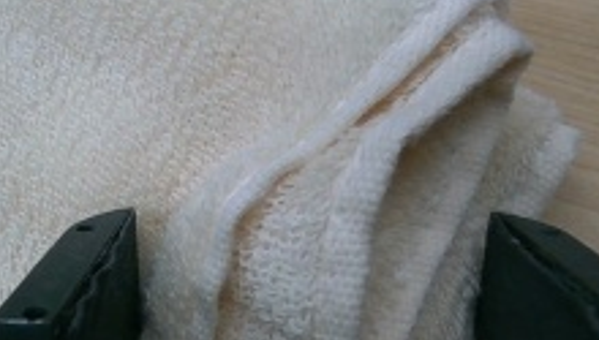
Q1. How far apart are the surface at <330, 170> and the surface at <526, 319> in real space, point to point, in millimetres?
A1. 33 mm.

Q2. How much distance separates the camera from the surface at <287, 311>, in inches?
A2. 2.7 in.

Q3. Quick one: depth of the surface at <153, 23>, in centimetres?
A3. 10.0 cm.

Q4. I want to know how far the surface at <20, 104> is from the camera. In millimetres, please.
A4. 101 mm.

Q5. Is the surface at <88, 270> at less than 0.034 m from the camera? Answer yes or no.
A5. No.

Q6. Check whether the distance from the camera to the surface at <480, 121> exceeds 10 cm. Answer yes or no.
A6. No.

